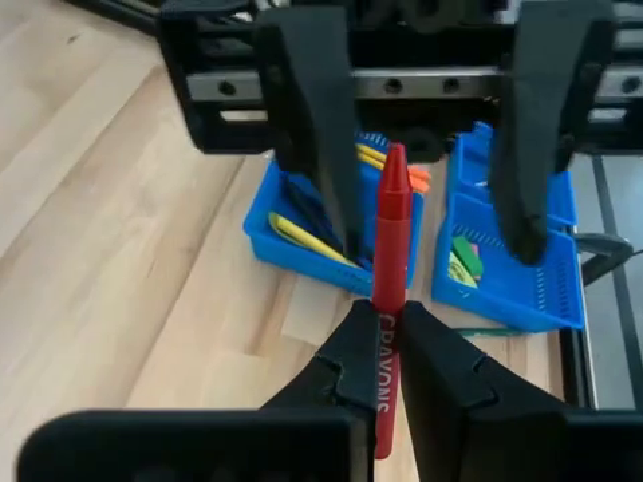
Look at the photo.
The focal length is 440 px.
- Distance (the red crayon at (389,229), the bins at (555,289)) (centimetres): 44.0
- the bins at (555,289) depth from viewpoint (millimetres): 454
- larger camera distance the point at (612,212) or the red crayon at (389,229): point at (612,212)
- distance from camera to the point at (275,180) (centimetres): 42.7
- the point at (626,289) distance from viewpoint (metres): 1.717
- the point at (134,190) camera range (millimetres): 422
